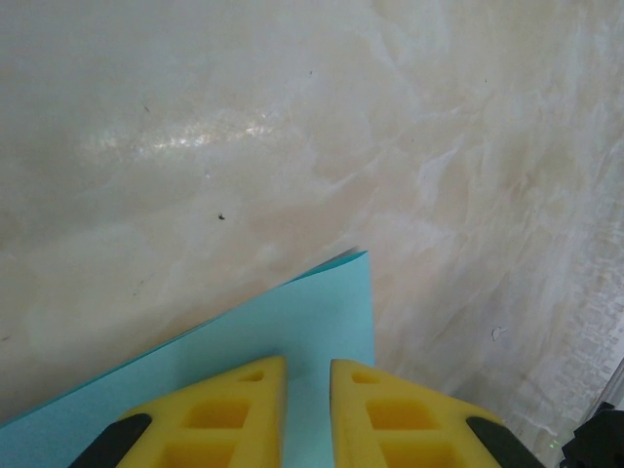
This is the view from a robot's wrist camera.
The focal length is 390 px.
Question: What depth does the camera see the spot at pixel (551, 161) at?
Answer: about 6.9 in

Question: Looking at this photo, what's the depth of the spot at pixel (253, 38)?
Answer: about 2.8 in

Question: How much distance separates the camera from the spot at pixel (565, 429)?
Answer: about 12.9 in

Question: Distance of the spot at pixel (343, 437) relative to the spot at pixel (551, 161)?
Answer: about 6.6 in

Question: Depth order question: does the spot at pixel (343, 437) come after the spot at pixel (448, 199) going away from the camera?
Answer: no

